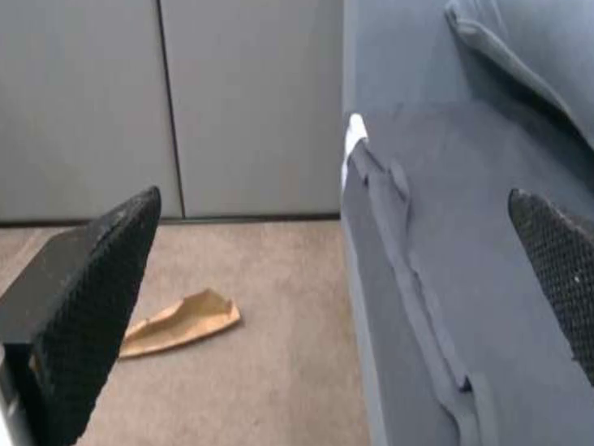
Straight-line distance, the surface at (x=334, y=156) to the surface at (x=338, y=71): 16.3 centimeters.
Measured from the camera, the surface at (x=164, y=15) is 84.4 centimeters away.
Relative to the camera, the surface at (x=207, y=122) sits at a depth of 94.9 centimeters.
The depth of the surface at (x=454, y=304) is 28.1 centimeters.
